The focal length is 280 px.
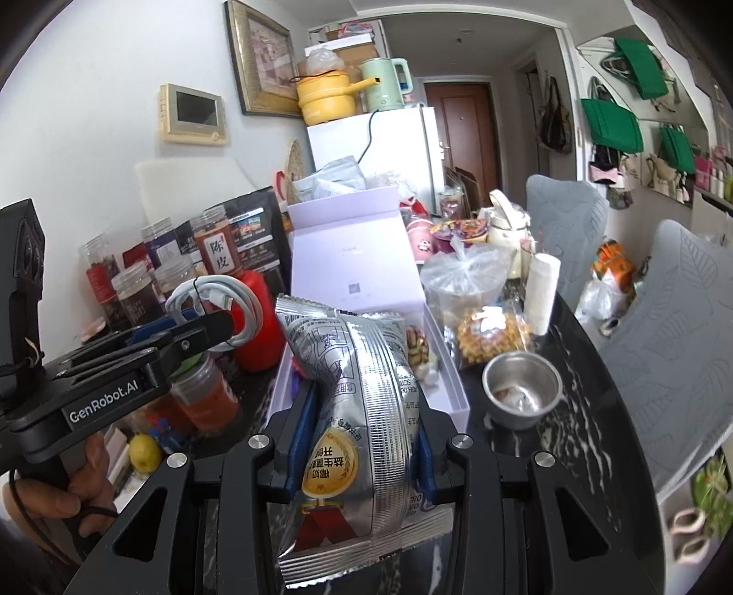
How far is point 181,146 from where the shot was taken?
470 mm

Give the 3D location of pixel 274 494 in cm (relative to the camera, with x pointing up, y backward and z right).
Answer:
(-5.1, -6.5, -2.4)

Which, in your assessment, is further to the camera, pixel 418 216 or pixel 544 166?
pixel 544 166

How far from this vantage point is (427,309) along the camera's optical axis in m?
0.43

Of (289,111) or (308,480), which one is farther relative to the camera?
(289,111)

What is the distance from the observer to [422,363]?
0.36m

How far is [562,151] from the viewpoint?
143.6 centimetres

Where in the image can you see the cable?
(216, 302)

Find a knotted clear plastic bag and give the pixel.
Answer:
(462, 274)

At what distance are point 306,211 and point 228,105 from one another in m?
0.50

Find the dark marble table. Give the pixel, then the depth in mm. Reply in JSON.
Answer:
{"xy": [572, 365], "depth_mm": 332}

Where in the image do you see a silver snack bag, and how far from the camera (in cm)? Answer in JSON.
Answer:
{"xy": [362, 390], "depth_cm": 9.4}

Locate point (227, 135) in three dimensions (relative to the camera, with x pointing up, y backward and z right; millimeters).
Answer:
(479, -592, -361)

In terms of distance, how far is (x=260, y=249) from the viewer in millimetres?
484

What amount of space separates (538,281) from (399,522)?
0.40 m

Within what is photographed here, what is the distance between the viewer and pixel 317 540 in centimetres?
7.4

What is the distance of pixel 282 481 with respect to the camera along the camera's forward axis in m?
0.07

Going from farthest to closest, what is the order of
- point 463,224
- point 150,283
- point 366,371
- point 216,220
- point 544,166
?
point 544,166, point 463,224, point 216,220, point 150,283, point 366,371

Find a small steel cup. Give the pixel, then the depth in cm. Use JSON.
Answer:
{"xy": [522, 390], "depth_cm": 31.1}

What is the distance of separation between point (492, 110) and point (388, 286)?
383.1 centimetres

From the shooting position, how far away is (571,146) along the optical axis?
1317mm

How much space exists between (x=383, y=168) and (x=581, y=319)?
1.49 m
